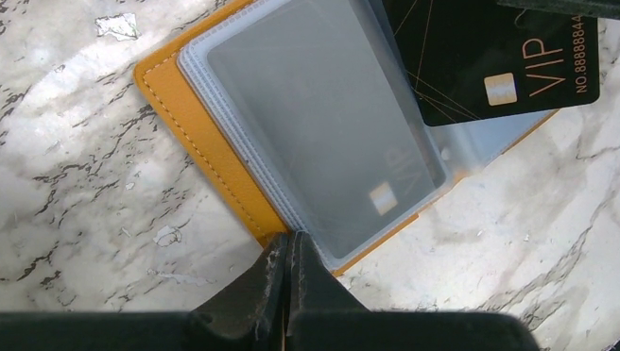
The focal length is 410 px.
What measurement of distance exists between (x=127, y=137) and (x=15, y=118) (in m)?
0.031

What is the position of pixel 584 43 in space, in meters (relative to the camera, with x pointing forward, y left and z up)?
(0.113, -0.076, 0.037)

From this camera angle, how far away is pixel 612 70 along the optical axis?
18.8cm

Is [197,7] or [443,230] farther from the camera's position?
[443,230]

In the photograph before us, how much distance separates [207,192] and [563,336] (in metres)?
0.204

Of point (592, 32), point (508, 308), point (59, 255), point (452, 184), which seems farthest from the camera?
point (508, 308)

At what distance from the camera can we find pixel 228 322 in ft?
0.233

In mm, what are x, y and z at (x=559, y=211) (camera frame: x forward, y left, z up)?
(196, -121, -18)

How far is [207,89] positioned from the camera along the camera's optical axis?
0.127 m

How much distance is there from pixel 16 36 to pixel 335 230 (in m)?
0.116

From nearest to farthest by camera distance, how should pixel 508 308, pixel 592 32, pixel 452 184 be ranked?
pixel 592 32
pixel 452 184
pixel 508 308

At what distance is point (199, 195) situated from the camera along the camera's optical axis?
142mm

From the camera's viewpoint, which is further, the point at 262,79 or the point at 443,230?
the point at 443,230

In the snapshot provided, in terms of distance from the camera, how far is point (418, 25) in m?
0.129

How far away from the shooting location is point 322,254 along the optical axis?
15.2 cm

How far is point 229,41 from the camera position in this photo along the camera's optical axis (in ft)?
0.414

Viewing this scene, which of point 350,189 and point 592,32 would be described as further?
point 350,189

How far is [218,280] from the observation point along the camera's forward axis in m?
0.150

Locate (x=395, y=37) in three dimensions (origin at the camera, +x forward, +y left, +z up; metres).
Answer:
(0.135, -0.028, 0.045)

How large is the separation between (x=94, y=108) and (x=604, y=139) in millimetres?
220

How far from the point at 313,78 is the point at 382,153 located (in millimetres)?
36

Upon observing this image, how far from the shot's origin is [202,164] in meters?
0.135

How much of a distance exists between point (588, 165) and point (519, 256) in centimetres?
5.6
